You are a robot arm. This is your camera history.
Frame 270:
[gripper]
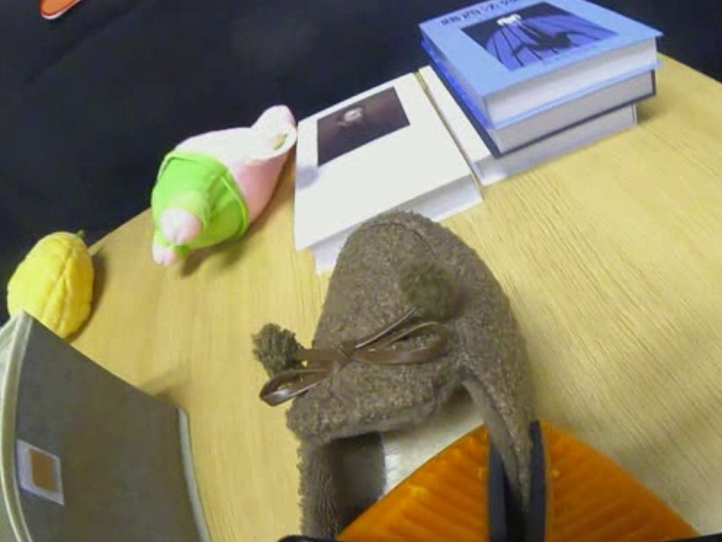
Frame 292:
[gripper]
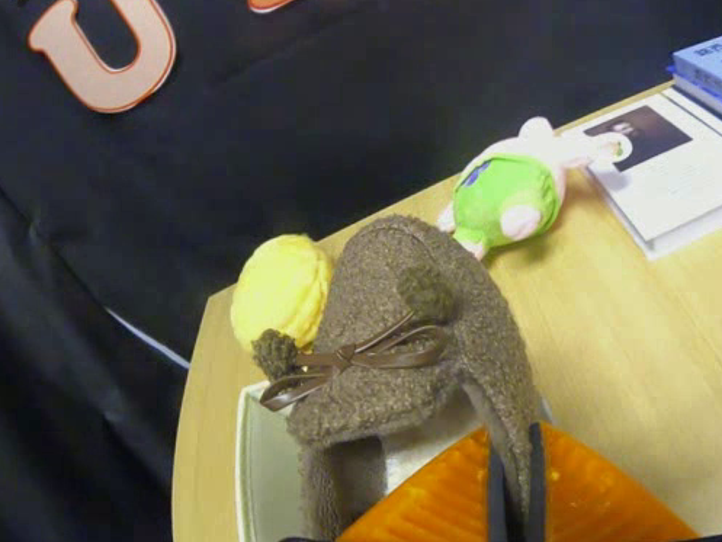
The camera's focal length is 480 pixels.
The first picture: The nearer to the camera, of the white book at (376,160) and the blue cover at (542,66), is the blue cover.
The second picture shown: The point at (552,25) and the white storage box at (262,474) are 765 mm apart.
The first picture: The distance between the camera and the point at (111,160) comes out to 751 mm.
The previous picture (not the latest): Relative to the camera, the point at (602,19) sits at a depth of 339 mm.
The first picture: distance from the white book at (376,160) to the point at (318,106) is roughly 359 mm
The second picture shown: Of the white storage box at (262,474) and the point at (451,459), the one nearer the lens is the point at (451,459).
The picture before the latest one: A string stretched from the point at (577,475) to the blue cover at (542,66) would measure 335 mm.
